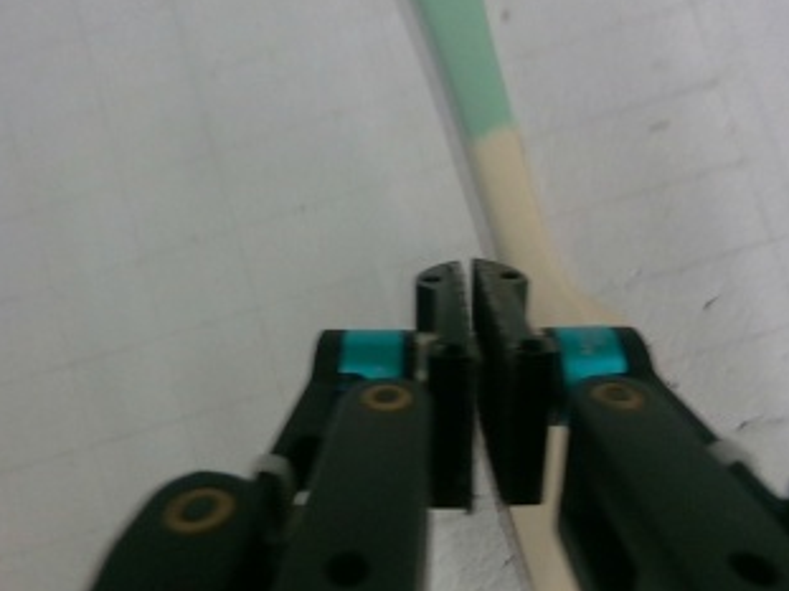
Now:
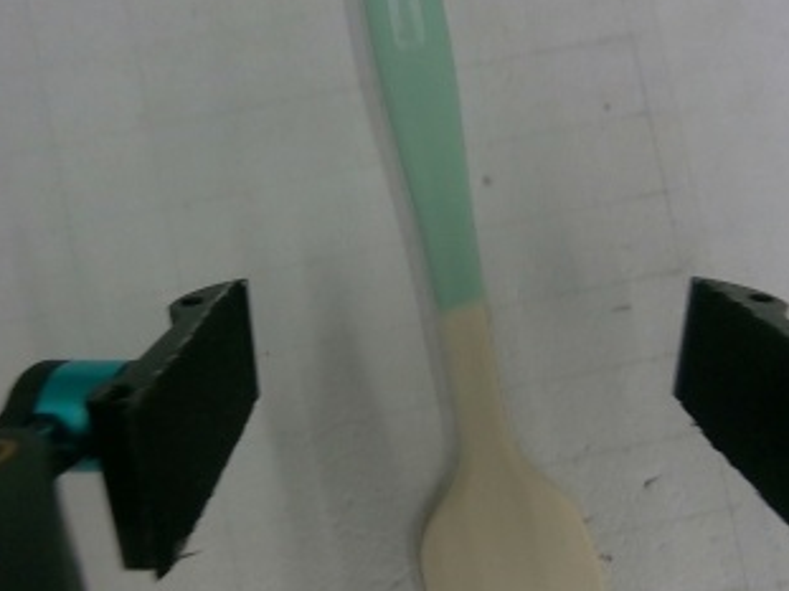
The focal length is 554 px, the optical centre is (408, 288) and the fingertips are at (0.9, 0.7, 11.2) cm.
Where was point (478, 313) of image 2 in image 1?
[509, 139]
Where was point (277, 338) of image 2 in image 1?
[311, 194]
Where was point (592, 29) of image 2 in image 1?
out of view
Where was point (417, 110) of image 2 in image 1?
out of view
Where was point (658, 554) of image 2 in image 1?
[726, 377]
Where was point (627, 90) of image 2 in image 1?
out of view
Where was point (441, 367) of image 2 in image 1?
[477, 201]
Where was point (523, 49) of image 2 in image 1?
out of view
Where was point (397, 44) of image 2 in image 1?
out of view
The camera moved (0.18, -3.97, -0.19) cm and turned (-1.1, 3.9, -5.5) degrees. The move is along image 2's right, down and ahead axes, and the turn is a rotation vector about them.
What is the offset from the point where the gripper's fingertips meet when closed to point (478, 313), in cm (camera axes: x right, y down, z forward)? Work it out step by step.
Same point in image 1: (509, 139)
Lens distortion: small
With the camera's turn undone = (509, 139) rotated by (1.1, -3.9, 5.5) degrees = (485, 138)
Shift in y = 138 − 313 = -175 px
Pixels from centre = 138 − 288 = -150 px
Depth = (focal length × move down − pixels from centre × move ahead) / shift = (554 × (-3.97) − (-150) × (-0.19)) / (-175) = (-2199.38 − 28.5) / (-175) = -2227.88 / (-175) = 12.7 cm
Right of the camera = (x − centre x) × depth / focal length = (478 − 408) × 12.7 / 554 = 1.6 cm
Down from the camera = (y − centre y) × depth / focal length = (313 − 288) × 12.7 / 554 = 0.6 cm
Offset = (right, down, depth) − fingertips = (1.6, 0.6, 12.7) − (0.9, 0.7, 11.2) = (0.7, -0.1, 1.5) cm
If I closed now, would that point be between the fingertips? maybe
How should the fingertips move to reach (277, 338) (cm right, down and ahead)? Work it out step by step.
Same point in image 1: (311, 194)
Lens distortion: small
With the camera's turn undone = (311, 194) rotated by (1.1, -3.9, 5.5) degrees = (281, 171)
Shift in y = 171 − 338 = -167 px
Pixels from centre = 171 − 288 = -117 px
Depth = (focal length × move down − pixels from centre × move ahead) / shift = (554 × (-3.97) − (-117) × (-0.19)) / (-167) = (-2199.38 − 22.23) / (-167) = -2221.61 / (-167) = 13.3 cm
Right of the camera = (x − centre x) × depth / focal length = (277 − 408) × 13.3 / 554 = -3.1 cm
Down from the camera = (y − centre y) × depth / focal length = (338 − 288) × 13.3 / 554 = 1.2 cm
Offset = (right, down, depth) − fingertips = (-3.1, 1.2, 13.3) − (0.9, 0.7, 11.2) = (-4.0, 0.5, 2.1) cm
If I closed now, would that point be between the fingertips? no
